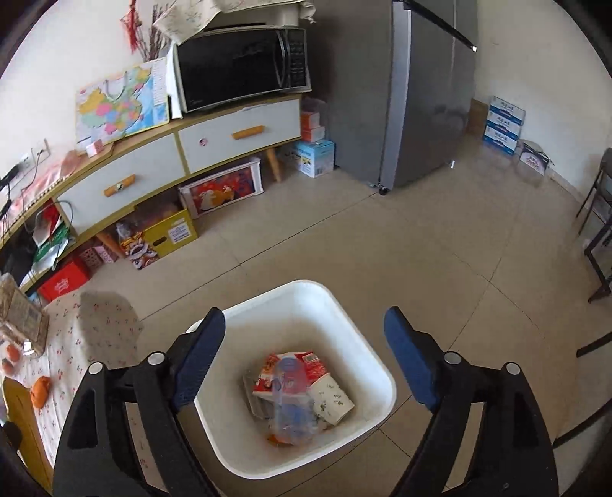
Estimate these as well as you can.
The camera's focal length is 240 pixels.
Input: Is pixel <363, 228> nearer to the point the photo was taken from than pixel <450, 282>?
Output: no
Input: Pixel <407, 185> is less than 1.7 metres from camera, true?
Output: yes
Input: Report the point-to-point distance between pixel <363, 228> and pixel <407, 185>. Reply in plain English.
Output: About 0.411 metres apart.
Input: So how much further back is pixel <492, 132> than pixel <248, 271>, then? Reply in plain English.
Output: It's 0.973 metres deeper.
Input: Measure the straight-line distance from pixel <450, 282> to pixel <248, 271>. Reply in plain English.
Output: Around 0.622 metres.
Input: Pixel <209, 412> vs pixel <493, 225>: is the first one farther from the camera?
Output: no
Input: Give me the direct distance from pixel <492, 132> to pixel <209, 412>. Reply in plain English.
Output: 2.909 metres
